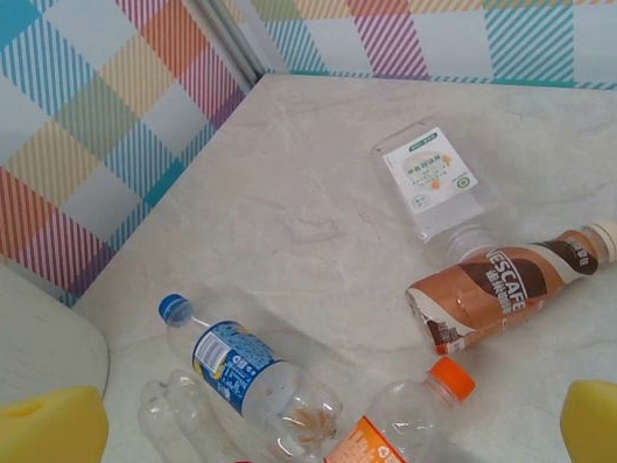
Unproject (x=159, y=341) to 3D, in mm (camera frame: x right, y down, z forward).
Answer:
(-165, 121, 511)

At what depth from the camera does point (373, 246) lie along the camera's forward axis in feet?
1.50

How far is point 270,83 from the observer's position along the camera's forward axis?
74.2cm

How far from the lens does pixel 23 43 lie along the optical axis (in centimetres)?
56.7

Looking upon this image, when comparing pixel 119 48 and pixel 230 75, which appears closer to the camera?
pixel 119 48

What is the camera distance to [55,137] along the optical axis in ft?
2.03

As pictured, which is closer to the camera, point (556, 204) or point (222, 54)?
point (556, 204)

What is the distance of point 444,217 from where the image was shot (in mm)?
376

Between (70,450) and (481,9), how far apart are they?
52.6 centimetres

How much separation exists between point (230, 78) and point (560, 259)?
0.64m

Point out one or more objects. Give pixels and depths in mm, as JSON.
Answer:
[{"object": "brown-labelled bottle", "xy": [505, 292], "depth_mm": 314}]

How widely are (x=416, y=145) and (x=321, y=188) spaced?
14.1 centimetres

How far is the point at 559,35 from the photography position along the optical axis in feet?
1.46

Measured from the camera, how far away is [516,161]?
17.28 inches

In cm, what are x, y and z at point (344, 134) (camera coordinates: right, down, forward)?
(4.6, -12.2, 58.0)

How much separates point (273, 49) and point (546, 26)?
0.42 meters

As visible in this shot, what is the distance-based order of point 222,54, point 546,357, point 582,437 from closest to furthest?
point 582,437, point 546,357, point 222,54

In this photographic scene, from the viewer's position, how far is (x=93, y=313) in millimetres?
593
